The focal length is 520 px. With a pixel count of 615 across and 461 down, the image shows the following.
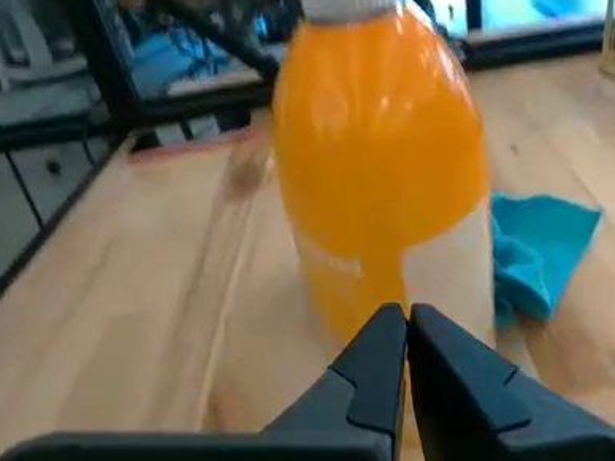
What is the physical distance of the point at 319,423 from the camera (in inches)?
2.37

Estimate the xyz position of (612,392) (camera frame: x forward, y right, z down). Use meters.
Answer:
(0.244, 0.155, 0.082)

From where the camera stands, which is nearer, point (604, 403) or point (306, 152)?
point (306, 152)

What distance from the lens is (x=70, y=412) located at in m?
0.32

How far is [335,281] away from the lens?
206 mm

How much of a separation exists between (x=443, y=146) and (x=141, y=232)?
1.217 ft

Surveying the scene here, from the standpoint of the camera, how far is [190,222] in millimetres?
483

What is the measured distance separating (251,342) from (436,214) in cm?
19.1

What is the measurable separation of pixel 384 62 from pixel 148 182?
451mm

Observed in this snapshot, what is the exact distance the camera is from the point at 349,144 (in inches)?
6.76

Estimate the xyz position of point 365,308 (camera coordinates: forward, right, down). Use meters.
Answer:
(0.204, 0.023, 0.031)

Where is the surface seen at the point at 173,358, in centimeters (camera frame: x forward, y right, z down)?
(34.1, -8.4, 8.2)

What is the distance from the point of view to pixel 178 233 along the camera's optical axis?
47.2 cm

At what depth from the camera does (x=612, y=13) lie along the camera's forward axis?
0.54 m

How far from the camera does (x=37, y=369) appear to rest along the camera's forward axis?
364 millimetres

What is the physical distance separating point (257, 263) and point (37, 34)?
2.87 m

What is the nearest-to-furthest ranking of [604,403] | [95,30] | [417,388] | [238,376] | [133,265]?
[417,388] → [604,403] → [238,376] → [133,265] → [95,30]

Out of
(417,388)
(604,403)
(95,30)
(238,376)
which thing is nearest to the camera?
(417,388)

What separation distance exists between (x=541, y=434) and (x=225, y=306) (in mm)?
331

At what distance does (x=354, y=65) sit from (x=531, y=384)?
0.414ft

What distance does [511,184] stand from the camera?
42.1 centimetres

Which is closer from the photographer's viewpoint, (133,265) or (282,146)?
(282,146)

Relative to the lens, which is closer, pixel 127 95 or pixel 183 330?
pixel 183 330
